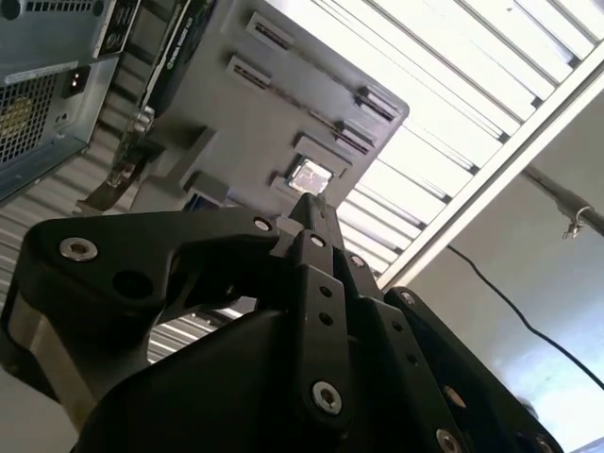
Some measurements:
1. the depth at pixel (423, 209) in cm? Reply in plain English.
About 39.8 cm.
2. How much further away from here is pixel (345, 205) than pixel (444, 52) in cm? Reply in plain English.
Just about 7.8 cm.
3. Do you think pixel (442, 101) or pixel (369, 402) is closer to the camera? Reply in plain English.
Should be pixel (369, 402).
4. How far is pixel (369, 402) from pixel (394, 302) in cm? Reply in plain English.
My estimate is 4.2 cm.
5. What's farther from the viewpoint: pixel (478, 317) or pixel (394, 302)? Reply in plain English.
That would be pixel (478, 317).
